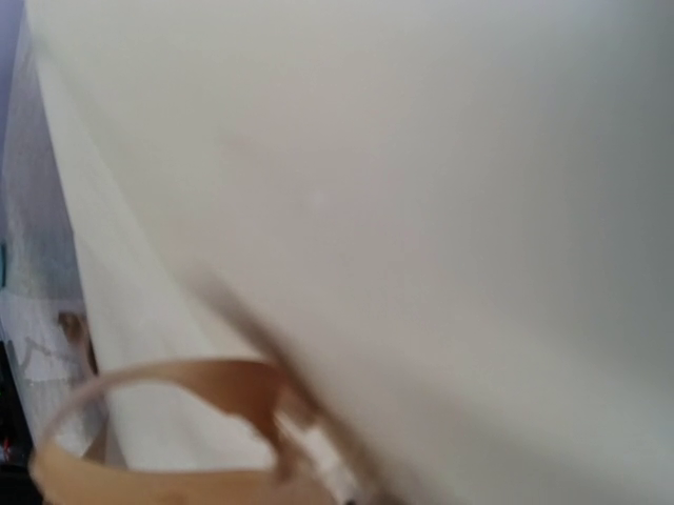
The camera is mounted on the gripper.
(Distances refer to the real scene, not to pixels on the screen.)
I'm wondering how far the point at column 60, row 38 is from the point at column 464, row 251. roughly 367 mm
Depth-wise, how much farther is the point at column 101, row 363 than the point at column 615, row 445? roughly 183 mm
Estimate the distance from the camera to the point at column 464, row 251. roughly 93 mm
